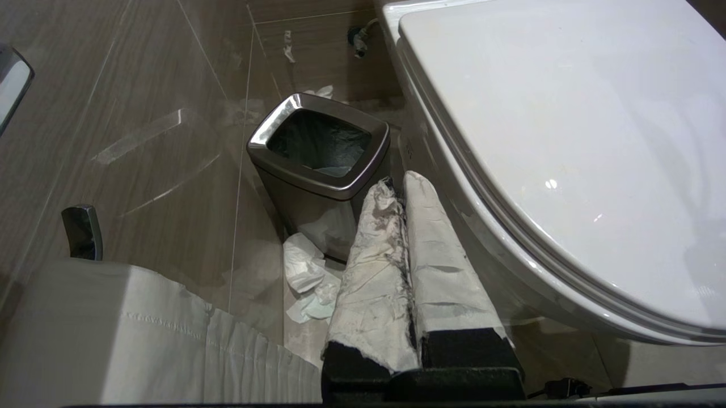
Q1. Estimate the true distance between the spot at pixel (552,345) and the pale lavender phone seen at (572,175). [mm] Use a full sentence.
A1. No pale lavender phone in view, so I can't say.

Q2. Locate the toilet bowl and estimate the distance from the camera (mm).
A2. (488,226), 418 mm

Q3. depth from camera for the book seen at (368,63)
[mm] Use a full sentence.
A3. I'd need a view that shows the book, and this one doesn't.

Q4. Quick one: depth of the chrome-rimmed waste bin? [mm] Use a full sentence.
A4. The chrome-rimmed waste bin is at a depth of 802 mm.

